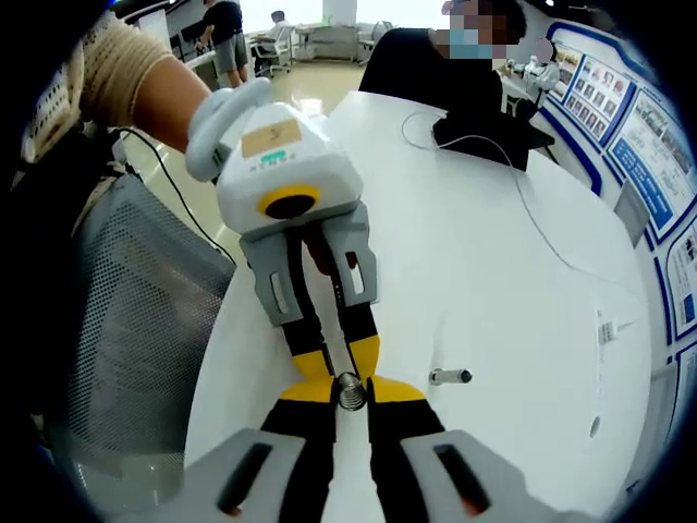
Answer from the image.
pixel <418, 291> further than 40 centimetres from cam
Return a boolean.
false
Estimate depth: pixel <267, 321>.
20.9 centimetres
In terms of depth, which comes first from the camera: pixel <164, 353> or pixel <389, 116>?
pixel <164, 353>
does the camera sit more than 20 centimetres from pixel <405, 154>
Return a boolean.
true
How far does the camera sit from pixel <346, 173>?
8.3 centimetres
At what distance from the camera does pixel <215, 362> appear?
18.6 centimetres
